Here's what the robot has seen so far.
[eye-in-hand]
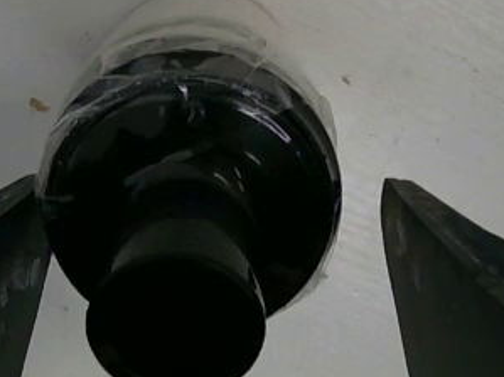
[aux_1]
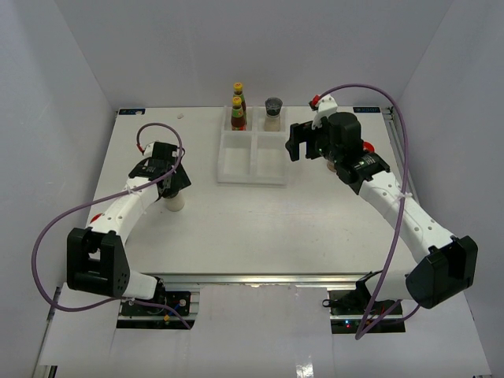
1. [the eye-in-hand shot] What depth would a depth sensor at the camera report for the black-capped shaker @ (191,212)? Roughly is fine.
Around 11 cm.
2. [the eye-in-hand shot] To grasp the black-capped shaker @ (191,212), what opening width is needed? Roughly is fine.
Around 6 cm.
